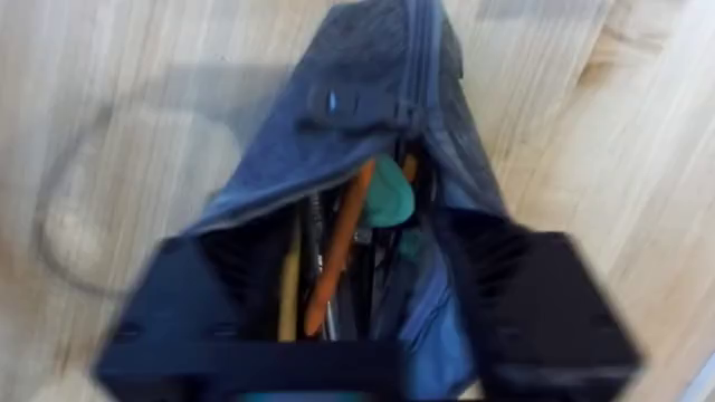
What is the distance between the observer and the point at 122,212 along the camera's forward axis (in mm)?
234

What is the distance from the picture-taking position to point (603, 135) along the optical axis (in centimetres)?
26.6

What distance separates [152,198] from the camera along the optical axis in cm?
23.4

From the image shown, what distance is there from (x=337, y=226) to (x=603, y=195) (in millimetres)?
189

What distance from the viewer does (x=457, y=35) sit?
235mm

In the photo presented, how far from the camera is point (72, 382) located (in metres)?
0.257

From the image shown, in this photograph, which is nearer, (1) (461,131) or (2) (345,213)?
(1) (461,131)

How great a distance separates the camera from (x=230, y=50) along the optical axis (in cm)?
22.0

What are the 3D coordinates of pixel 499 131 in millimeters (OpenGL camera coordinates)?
(86, 40, -254)

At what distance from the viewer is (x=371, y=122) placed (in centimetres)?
18.6

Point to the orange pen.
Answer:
(342, 241)

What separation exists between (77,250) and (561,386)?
0.254 meters

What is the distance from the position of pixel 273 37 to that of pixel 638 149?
24.4 cm

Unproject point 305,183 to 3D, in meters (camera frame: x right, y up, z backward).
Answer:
(-0.024, 0.005, -0.176)

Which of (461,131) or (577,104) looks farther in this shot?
(577,104)

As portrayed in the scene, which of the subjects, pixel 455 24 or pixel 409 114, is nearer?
pixel 409 114

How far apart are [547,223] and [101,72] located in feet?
0.925

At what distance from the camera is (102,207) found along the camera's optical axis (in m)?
0.232
